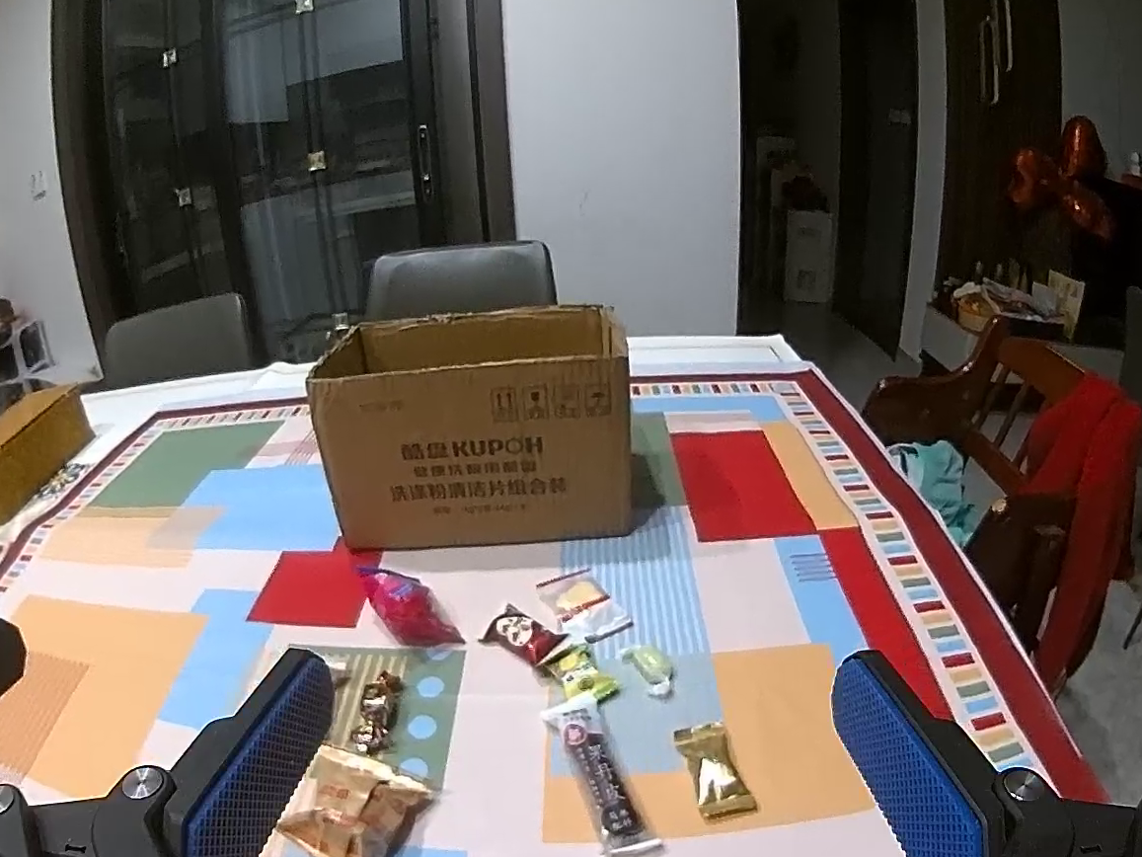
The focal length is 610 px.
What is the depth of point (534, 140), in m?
1.389
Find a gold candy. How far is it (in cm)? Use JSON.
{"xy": [720, 787], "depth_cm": 28.4}
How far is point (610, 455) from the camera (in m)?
0.439
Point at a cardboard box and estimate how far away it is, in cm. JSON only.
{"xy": [473, 427], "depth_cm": 42.2}
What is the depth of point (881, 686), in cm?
9.1
